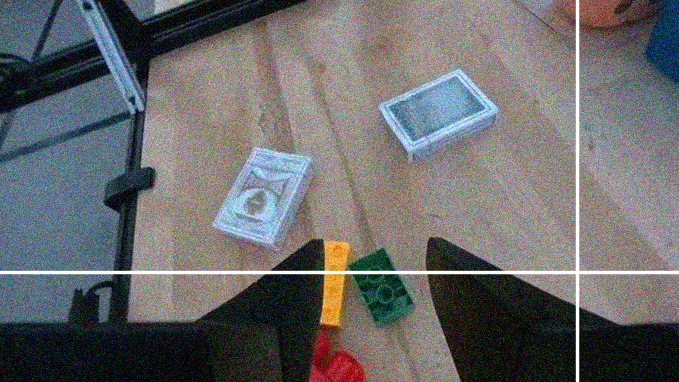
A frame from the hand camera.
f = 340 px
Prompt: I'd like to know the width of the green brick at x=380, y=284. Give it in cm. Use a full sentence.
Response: The span of the green brick at x=380, y=284 from edge to edge is 3 centimeters.

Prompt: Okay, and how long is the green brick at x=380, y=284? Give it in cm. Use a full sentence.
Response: The longest measurement of the green brick at x=380, y=284 is around 5 centimeters.

